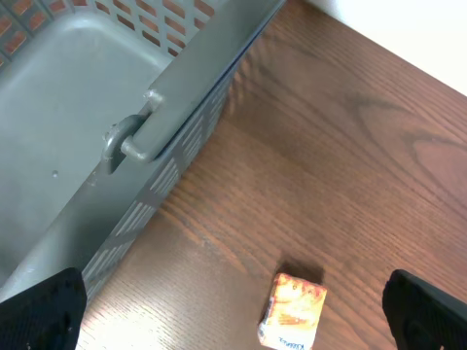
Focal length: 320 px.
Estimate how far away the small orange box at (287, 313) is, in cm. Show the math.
Actual size ≈ 5.5 cm
Endpoints: (267, 307), (318, 323)
Size in the image = √((318 - 267)² + (323 - 307)²) = 53 px
Distance = focal length × actual size / size in the image = 320 × 5.5 / 53 = 33.2 cm
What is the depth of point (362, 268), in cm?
37.0
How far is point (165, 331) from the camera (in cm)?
34.4
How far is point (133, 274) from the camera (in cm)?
35.3
